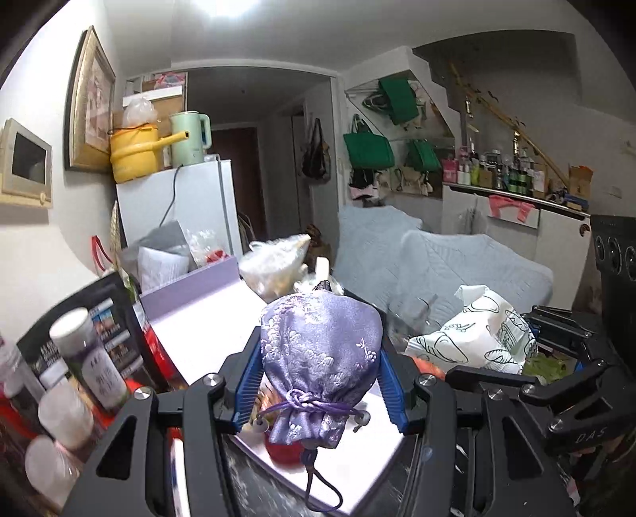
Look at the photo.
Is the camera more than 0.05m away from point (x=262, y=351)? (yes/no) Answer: yes
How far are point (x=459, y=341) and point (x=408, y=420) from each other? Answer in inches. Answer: about 2.7in
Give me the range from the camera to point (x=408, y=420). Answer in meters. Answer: about 0.061m
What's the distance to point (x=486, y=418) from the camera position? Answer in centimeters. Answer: about 5.2cm
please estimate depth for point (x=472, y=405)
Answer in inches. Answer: about 2.4in
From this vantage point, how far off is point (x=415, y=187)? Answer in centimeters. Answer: about 235.2cm
